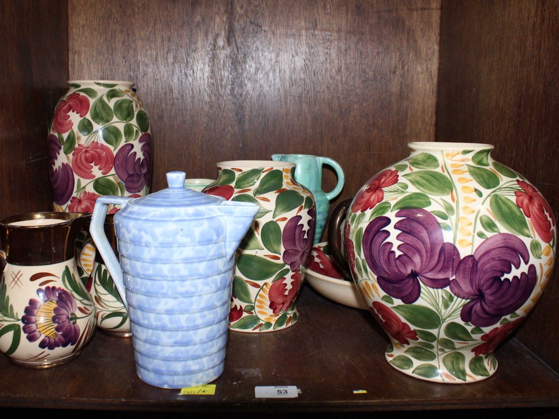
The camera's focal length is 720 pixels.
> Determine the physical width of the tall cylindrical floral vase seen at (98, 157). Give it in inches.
4.7 inches
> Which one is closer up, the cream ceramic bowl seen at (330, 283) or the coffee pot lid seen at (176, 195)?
The coffee pot lid
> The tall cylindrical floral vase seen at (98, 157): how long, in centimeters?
28.7 centimeters
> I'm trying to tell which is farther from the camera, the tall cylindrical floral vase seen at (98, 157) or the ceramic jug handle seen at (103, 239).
The tall cylindrical floral vase
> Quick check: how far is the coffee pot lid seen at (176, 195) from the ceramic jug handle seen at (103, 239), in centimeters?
9.3 centimeters
